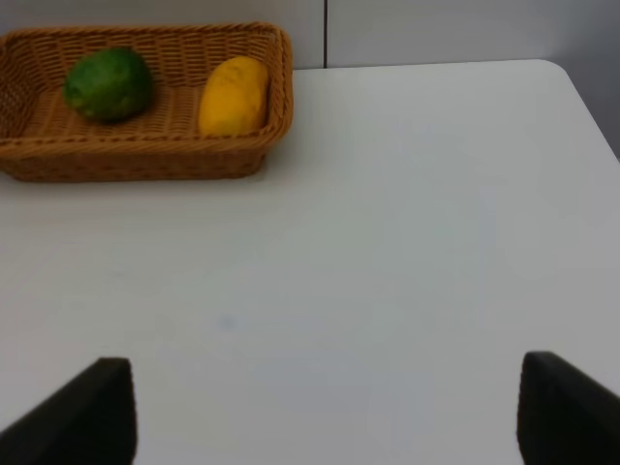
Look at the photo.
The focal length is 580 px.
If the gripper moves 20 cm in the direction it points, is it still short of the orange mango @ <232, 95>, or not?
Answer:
yep
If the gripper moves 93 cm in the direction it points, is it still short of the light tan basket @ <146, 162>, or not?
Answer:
nope
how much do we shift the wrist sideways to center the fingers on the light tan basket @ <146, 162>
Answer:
left by 14.3 cm
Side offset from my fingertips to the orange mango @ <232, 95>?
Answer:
left by 7.1 cm
